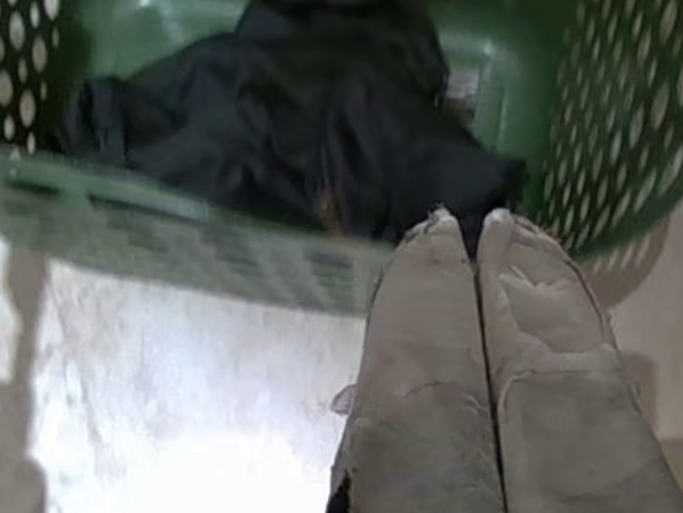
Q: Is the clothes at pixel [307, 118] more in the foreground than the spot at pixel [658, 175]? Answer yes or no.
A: No.
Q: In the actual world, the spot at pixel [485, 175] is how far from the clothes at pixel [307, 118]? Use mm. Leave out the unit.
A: 105
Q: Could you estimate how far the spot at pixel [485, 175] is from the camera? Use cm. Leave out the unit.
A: 57.1
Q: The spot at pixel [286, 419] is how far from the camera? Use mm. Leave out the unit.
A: 618
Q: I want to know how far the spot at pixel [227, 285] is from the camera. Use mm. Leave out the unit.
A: 554
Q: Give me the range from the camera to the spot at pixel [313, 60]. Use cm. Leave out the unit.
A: 57.9
